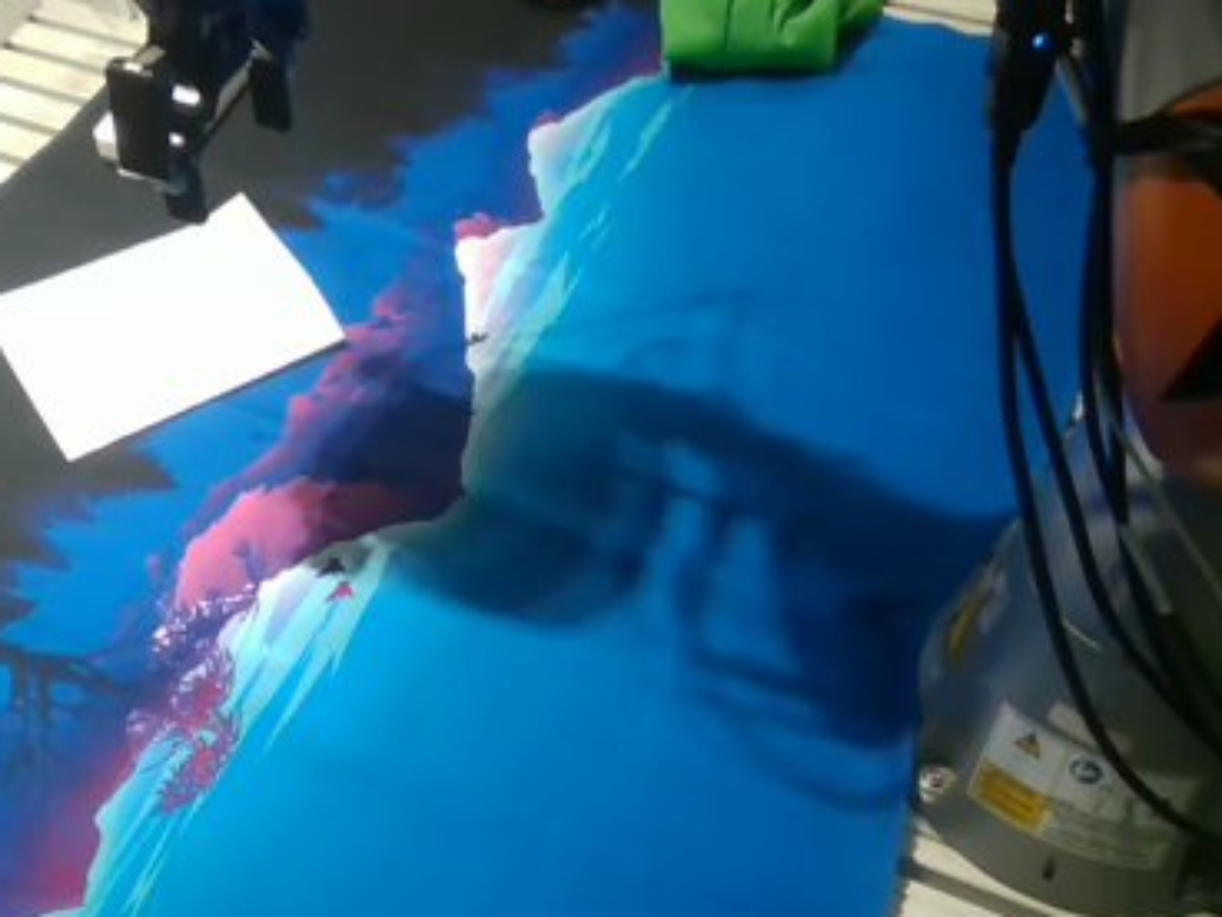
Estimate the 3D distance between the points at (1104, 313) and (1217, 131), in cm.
7.7
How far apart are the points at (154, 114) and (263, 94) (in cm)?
12.9
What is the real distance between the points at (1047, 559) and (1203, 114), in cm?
26.0
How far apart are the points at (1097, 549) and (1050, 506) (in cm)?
3.2
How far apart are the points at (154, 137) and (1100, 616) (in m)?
0.486
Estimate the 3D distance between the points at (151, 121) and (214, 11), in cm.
5.9
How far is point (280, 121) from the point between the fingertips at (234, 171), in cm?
4.4
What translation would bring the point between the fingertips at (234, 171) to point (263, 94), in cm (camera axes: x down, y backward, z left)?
-4.4, -1.0, -1.5
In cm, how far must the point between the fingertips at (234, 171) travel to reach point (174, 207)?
5.5
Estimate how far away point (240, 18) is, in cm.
76.6
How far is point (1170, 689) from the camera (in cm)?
65.6
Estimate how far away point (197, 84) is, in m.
0.759
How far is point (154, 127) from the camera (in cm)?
73.3
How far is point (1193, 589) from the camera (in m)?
0.648
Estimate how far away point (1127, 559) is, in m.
0.662
